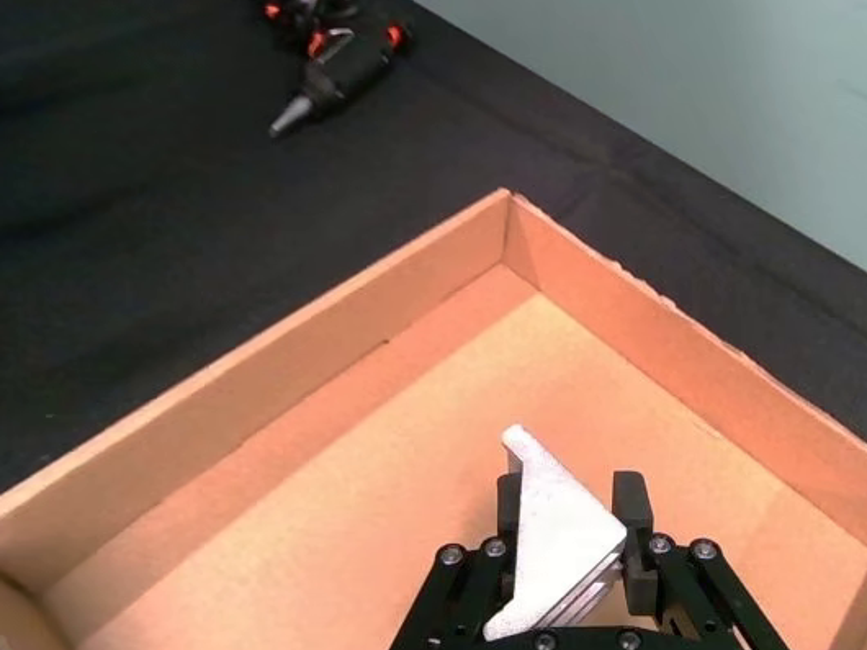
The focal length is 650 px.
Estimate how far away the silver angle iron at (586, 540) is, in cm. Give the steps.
True size ≈ 2.2 cm
Opposite edges: (518, 534), (624, 544)
Size in pixels = sqrt((624 - 518)^2 + (544 - 534)^2) = 106 px
Distance = focal length * true size / size in pixels = 650 * 2.2 / 106 = 13.5 cm
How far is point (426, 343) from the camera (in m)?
0.255
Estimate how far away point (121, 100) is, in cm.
32.7
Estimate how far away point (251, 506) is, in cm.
20.5
